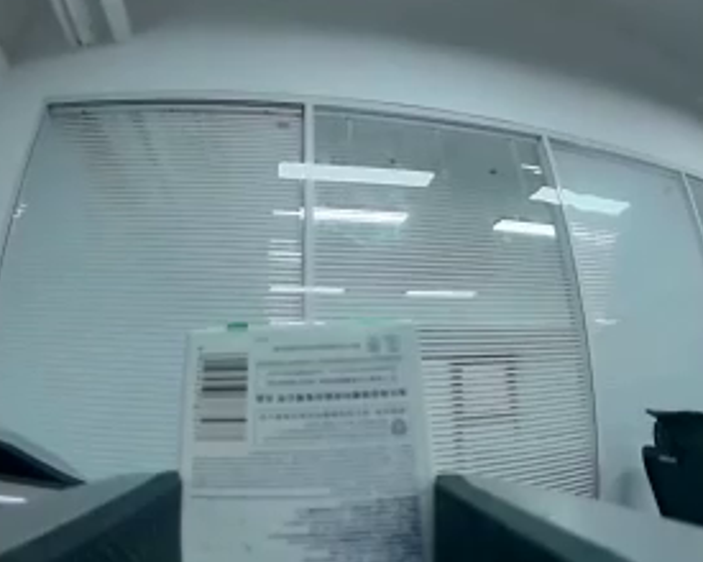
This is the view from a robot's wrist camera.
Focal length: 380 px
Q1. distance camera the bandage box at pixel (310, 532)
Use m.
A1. The image puts the bandage box at pixel (310, 532) at a depth of 0.09m.

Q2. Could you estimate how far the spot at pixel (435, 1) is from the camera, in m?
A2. The z-distance from the camera to the spot at pixel (435, 1) is 1.84m.

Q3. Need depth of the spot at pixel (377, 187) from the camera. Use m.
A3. The spot at pixel (377, 187) appears at a camera distance of 1.42m.

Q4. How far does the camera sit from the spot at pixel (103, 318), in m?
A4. Along the camera's viewing axis, the spot at pixel (103, 318) is 1.06m out.

